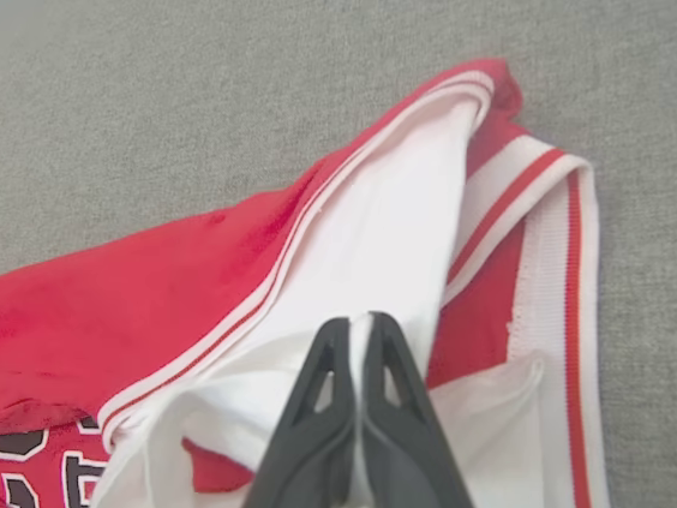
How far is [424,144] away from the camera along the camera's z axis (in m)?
0.15

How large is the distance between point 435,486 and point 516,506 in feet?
0.26

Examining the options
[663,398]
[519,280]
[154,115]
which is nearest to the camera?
[663,398]

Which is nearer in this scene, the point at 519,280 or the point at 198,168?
the point at 519,280

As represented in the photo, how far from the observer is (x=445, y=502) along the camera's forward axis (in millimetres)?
64

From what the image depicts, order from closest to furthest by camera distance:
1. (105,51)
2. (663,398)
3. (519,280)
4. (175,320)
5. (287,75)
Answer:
(663,398) < (519,280) < (175,320) < (287,75) < (105,51)

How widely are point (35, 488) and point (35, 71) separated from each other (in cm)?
26.7

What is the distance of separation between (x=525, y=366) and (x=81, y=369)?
6.56 inches

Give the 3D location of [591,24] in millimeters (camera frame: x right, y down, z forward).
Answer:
(75, -68, 176)

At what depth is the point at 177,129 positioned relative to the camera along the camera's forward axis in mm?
268

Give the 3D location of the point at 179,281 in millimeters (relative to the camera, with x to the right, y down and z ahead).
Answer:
(-55, 10, 207)

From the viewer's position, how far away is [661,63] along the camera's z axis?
161 mm

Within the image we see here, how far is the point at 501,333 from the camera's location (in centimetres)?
15.4

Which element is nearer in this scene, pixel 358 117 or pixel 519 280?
pixel 519 280

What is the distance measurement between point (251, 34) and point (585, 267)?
18.4 centimetres

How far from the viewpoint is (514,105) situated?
17.4 centimetres

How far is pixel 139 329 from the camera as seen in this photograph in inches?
8.40

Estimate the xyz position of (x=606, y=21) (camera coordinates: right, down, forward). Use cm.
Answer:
(7.9, -6.8, 17.4)

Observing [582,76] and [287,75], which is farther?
[287,75]

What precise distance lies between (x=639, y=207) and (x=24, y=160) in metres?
0.32

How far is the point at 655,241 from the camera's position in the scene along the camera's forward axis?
0.14 metres

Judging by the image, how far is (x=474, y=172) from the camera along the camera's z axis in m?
0.16

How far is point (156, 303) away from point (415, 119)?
114 mm
